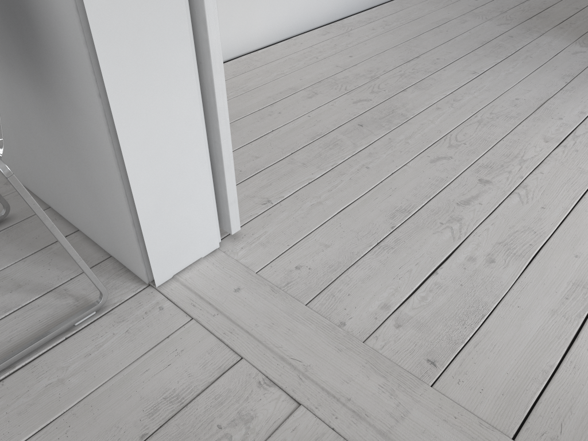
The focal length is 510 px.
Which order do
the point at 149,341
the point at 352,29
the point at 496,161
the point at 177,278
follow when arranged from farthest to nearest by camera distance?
1. the point at 352,29
2. the point at 496,161
3. the point at 177,278
4. the point at 149,341

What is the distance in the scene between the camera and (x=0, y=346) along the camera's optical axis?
1.15 meters

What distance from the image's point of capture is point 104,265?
1.37 meters

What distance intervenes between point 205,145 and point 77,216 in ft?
1.62

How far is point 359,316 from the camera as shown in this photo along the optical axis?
1.21m

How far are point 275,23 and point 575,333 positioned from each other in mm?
2247

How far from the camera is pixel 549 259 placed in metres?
1.35

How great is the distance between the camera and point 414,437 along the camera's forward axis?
956 millimetres

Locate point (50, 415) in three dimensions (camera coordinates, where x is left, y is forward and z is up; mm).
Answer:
(483, 1012, -391)

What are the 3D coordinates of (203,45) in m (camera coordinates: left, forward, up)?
(0.20, 1.11, 0.38)

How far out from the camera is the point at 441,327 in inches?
46.2

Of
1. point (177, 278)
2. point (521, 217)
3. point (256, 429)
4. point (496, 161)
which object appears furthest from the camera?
point (496, 161)

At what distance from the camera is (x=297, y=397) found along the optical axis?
1.03m

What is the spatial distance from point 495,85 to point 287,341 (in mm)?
1694

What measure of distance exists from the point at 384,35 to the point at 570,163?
1471 mm

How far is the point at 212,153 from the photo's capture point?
4.24 ft

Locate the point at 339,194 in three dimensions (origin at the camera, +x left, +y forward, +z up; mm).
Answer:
(-142, 1609, 75)

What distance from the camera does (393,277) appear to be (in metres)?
1.31

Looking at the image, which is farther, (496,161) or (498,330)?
(496,161)

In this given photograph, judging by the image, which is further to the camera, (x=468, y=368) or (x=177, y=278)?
(x=177, y=278)

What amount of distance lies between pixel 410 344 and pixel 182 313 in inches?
21.2

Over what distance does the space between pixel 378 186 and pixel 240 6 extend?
4.76 feet

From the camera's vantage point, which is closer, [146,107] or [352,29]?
[146,107]
